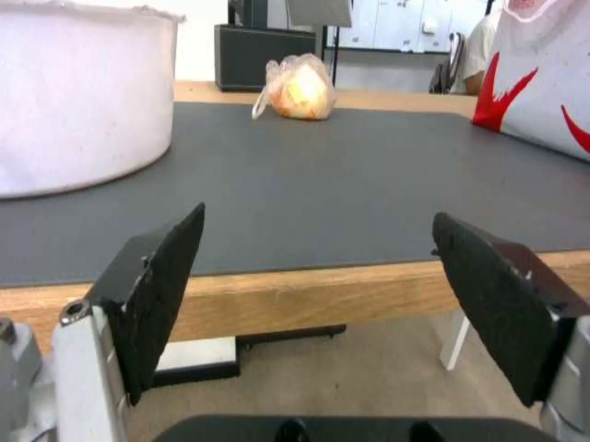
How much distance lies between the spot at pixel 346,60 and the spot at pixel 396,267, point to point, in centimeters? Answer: Approximately 303.2 centimeters
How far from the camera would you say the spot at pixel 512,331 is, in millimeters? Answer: Approximately 86 millimeters
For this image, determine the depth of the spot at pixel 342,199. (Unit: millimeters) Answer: Approximately 256 millimeters
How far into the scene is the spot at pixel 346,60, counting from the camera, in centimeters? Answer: Approximately 293.2 centimeters
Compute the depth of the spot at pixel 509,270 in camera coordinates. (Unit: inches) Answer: Approximately 3.4 inches
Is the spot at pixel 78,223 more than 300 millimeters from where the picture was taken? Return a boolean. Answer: False
